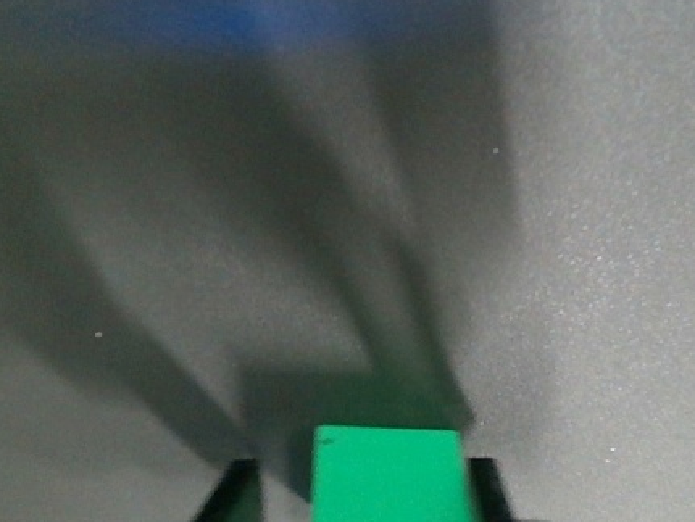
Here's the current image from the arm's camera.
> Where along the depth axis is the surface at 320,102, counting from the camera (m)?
0.106 m.
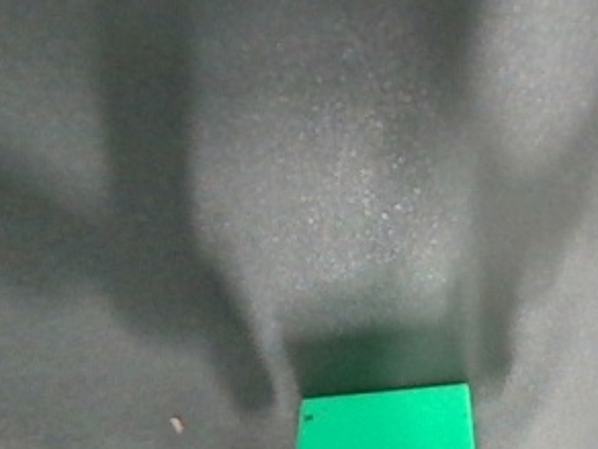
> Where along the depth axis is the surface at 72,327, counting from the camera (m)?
0.157 m.
